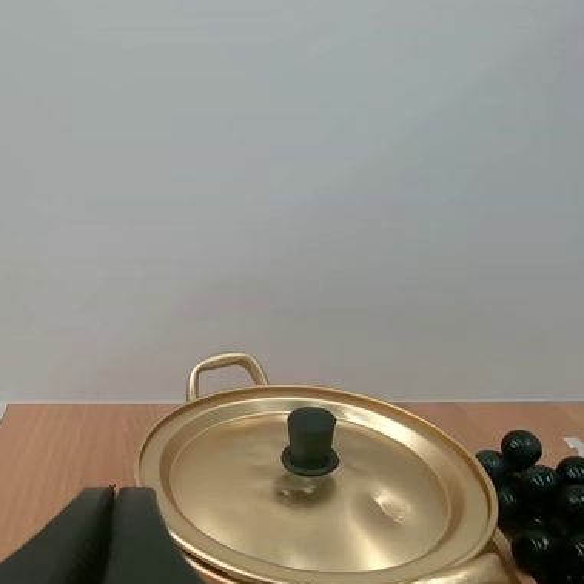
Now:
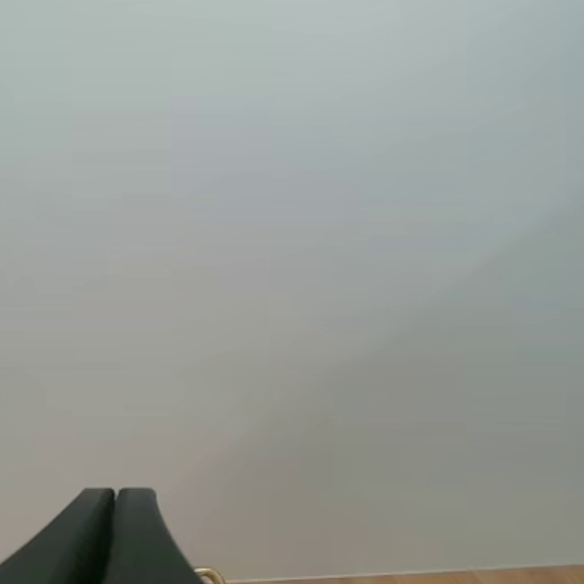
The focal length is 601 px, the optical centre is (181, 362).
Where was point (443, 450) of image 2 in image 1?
[539, 243]
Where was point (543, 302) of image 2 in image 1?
out of view
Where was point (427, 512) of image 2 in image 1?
[509, 325]
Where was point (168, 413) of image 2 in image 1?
[197, 178]
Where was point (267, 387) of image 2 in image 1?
[325, 145]
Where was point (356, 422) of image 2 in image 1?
[434, 200]
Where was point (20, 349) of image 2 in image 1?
[9, 79]
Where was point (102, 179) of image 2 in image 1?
out of view
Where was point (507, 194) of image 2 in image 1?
out of view
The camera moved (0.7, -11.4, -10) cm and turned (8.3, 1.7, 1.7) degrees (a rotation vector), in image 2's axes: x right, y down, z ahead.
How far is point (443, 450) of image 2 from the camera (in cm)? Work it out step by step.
In image 1: (539, 243)
Lens distortion: small
With the camera's turn undone = (539, 243) rotated by (-8.3, -1.7, -1.7) degrees = (507, 323)
Parallax in y = 323 − 450 = -127 px
Pixels from centre = 323 − 362 = -39 px
Depth = (focal length × move down − pixels from centre × move ahead) / parallax = (601 × (-11.4) − (-39) × (-10)) / (-127) = (-6851.4 − 390) / (-127) = -7241.4 / (-127) = 57.0 cm
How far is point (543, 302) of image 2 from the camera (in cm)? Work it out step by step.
In image 1: out of view, so can't triangulate
Depth ≈ 52.1 cm
